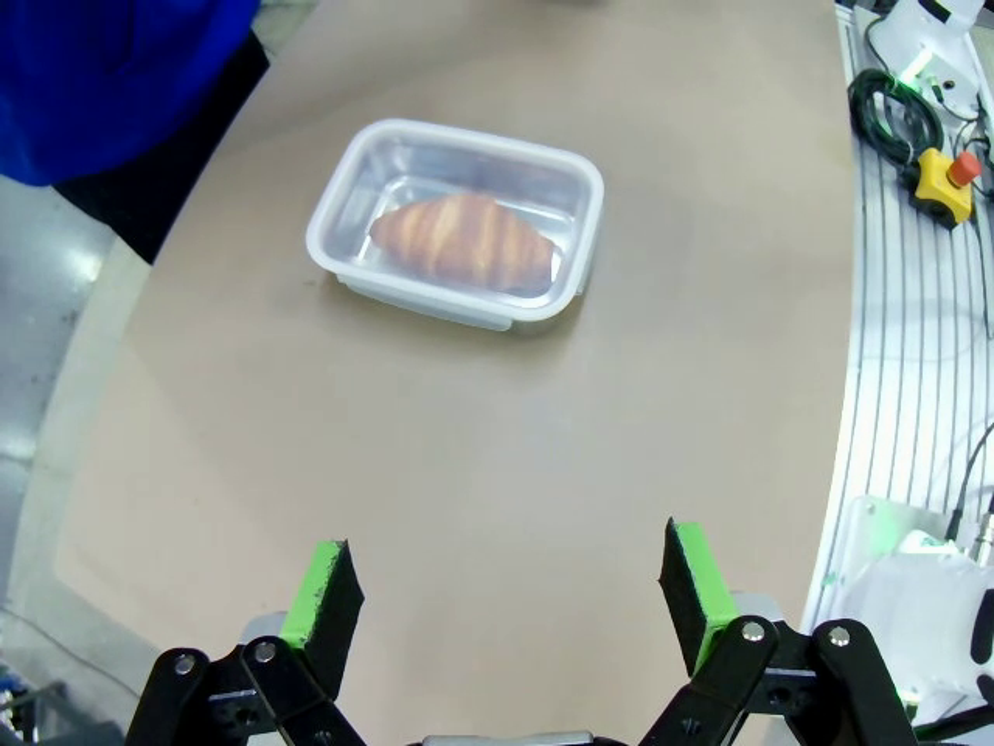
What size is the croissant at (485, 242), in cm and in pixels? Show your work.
True size: about 13.8 cm
Endpoints: (373, 222), (552, 254)
Size in the image = sqrt((552 - 373)^2 + (254 - 222)^2) = 182 px
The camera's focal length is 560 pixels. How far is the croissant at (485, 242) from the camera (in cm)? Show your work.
Depth = focal length * true size / size in the image = 560 * 13.8 / 182 = 42.5 cm
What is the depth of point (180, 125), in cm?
46.6
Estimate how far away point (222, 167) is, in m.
0.468
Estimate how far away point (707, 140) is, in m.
0.452
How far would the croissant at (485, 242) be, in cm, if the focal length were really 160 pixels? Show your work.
Depth = focal length * true size / size in the image = 160 * 13.8 / 182 = 12.1 cm
